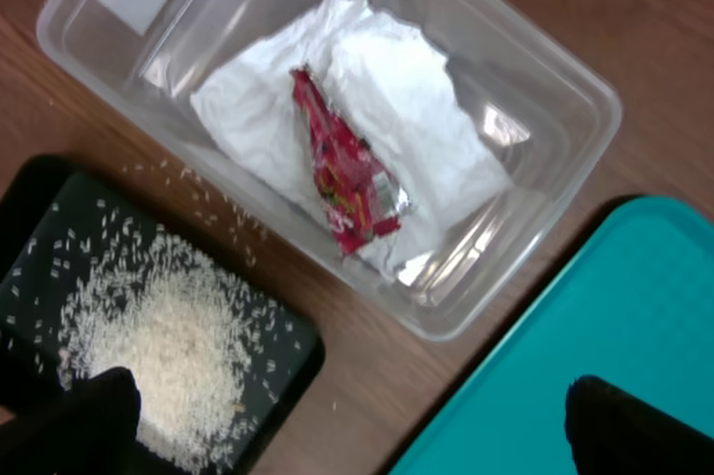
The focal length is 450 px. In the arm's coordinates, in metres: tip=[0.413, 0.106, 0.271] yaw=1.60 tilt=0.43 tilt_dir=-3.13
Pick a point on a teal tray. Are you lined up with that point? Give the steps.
Teal tray: at (662, 315)
Going straight down, the gripper lands at: (351, 269)
Gap right in the image: about 0.258 m
Gap up in the image: about -0.039 m
Image right, in the arm's axes = (cos(yaw), sin(yaw)) = (cos(1.60), sin(1.60)) = (-0.029, 1.000)
Image up, in the arm's axes = (-sin(yaw), cos(yaw)) = (-1.000, -0.029)
Move = gap right * image right + gap up * image up = 0.258 * (-0.029, 1.000) + (-0.039) * (-1.000, -0.029) = (0.032, 0.259) m
Goal = tip + move = (0.413, 0.106) + (0.032, 0.259) = (0.445, 0.365) m
Length of the move = sqrt(0.032^2 + 0.259^2) = 0.261 m
Lined up (within 0.02 m)? 0.261 >= 0.02, so no
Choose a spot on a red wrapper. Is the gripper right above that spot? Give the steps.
Red wrapper: at (363, 196)
Going straight down, the gripper lands at: (351, 269)
Gap right in the image: about 0.009 m
Gap up in the image: about 0.055 m
Image right, in the arm's axes = (cos(yaw), sin(yaw)) = (cos(1.60), sin(1.60)) = (-0.029, 1.000)
Image up, in the arm's axes = (-sin(yaw), cos(yaw)) = (-1.000, -0.029)
Move = gap right * image right + gap up * image up = 0.009 * (-0.029, 1.000) + 0.055 * (-1.000, -0.029) = (-0.055, 0.007) m
Goal = tip + move = (0.413, 0.106) + (-0.055, 0.007) = (0.358, 0.113) m
Length of the move = sqrt((-0.055)^2 + 0.007^2) = 0.055 m
Lined up (within 0.02 m)? 0.055 >= 0.02, so no
